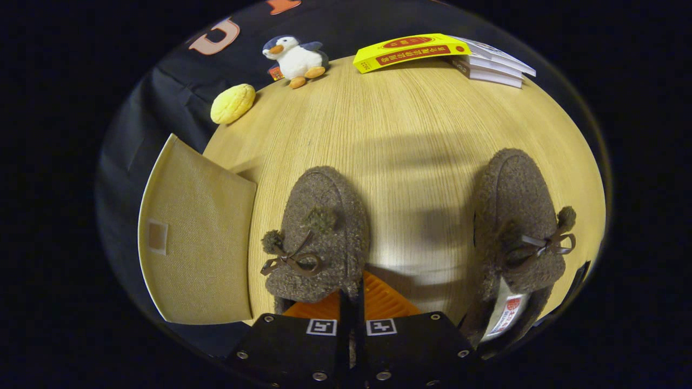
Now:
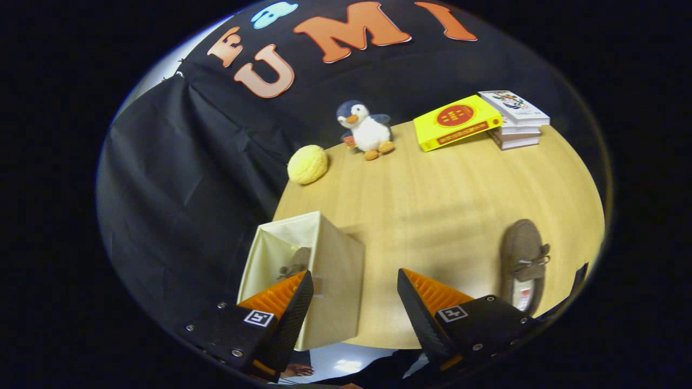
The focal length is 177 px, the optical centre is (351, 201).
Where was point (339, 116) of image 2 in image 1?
[264, 50]
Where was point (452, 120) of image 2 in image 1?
[402, 44]
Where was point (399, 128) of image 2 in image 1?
[340, 60]
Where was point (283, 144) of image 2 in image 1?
hidden
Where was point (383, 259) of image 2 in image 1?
[272, 204]
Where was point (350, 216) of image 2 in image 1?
[253, 151]
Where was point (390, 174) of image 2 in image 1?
[309, 99]
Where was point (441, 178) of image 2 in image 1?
[372, 97]
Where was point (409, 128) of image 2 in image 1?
[352, 58]
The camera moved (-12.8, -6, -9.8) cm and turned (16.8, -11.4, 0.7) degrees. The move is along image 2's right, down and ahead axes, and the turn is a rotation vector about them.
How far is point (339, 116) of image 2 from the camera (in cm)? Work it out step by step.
In image 1: (264, 50)
Lens distortion: too large to triangulate
Depth by eye: about 47.5 cm
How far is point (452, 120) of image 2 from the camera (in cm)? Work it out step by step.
In image 1: (402, 44)
Lens distortion: too large to triangulate
Depth by eye: about 38.7 cm
